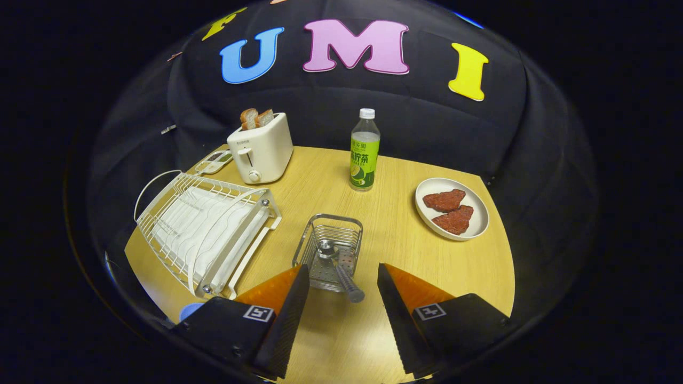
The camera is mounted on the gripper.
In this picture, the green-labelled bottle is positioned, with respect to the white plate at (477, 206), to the left.
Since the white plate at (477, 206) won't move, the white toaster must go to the right in the image to meet it.
